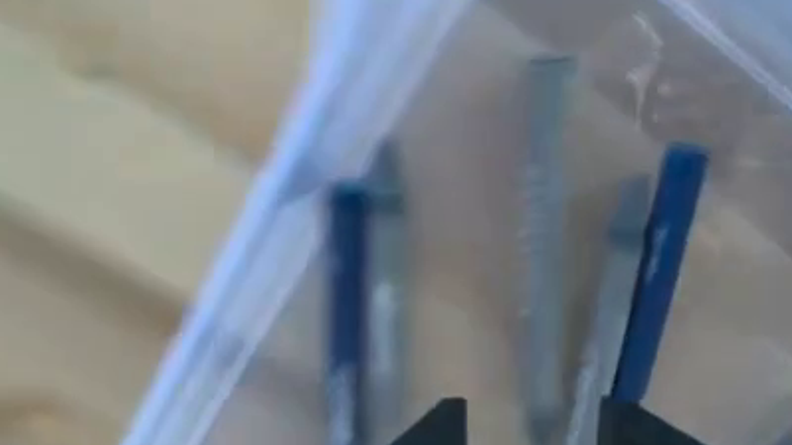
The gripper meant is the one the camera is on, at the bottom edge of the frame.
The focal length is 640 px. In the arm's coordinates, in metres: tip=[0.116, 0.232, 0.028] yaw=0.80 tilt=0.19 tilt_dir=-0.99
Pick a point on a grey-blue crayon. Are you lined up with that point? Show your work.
Grey-blue crayon: pixel (628, 226)
Where the gripper would land: (534, 306)
Error right in the picture ≈ 0.019 m
Error up in the picture ≈ 0.020 m
Picture right, in the arm's axes = (cos(yaw), sin(yaw)) = (cos(0.80), sin(0.80)) = (0.697, 0.717)
Picture up, in the arm's axes = (-sin(yaw), cos(yaw)) = (-0.717, 0.697)
Move = error right · picture right + error up · picture up = 0.019 · (0.697, 0.717) + 0.020 · (-0.717, 0.697) = (-0.001, 0.028) m
Target = tip + move = (0.116, 0.232) + (-0.001, 0.028) = (0.115, 0.260) m
Distance to move = √((-0.001)² + 0.028²) = 0.028 m
Lined up (within 0.02 m)? 0.028 ≥ 0.02, so no
